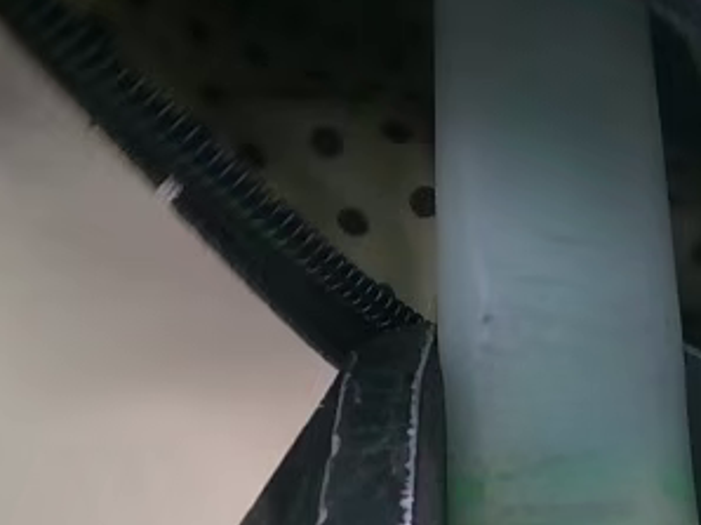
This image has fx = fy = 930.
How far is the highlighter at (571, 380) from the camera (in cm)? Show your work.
True span ≈ 2.2 cm
Opposite edges: (446, 384), (684, 378)
Span in pixels = √((684 − 446)² + (384 − 378)²) = 238 px
Depth = focal length × true span ÷ span in pixels = 930 × 2.2 ÷ 238 = 8.6 cm
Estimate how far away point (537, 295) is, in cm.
8.8
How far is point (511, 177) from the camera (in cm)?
9.2
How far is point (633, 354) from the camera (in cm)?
8.7
